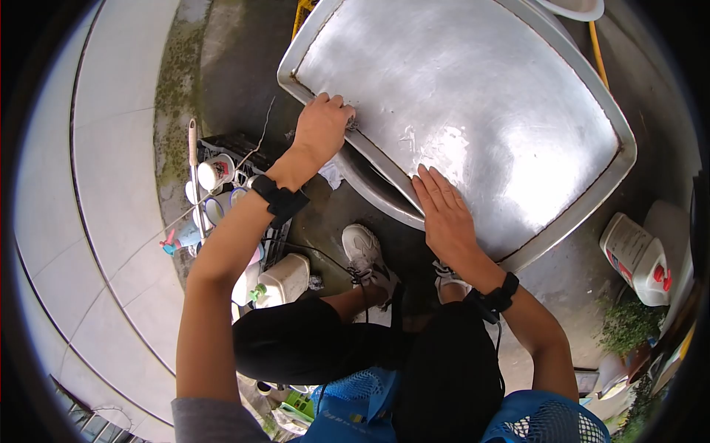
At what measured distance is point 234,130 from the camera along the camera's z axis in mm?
635

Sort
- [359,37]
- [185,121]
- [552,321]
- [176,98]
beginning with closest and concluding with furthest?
[552,321]
[359,37]
[176,98]
[185,121]

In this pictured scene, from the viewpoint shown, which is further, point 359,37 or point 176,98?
point 176,98

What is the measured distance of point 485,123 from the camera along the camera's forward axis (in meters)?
0.296

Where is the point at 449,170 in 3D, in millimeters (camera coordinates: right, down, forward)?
(149, -99, 354)

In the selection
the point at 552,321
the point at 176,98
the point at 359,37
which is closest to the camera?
the point at 552,321

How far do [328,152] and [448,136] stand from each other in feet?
0.652

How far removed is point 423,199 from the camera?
356 millimetres

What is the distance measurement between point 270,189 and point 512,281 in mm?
351

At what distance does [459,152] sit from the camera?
1.103 ft

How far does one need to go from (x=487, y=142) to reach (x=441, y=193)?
0.120 m

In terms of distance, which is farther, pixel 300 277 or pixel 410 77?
pixel 300 277

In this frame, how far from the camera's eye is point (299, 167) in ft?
0.908

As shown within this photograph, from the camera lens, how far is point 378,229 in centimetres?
61.5

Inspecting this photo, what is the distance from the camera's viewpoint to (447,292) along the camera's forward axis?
42.5cm

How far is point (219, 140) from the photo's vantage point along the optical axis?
1.769ft

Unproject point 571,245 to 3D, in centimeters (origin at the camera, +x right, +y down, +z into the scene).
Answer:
(55.9, 4.5, 40.6)

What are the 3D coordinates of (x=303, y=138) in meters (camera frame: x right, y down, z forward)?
(-0.079, -0.122, 0.285)

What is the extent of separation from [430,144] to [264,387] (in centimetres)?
180.3

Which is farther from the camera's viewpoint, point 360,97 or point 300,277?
point 300,277

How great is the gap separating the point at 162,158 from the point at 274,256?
0.512m

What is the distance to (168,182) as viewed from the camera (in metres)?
0.532

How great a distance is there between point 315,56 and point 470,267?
48.6 cm
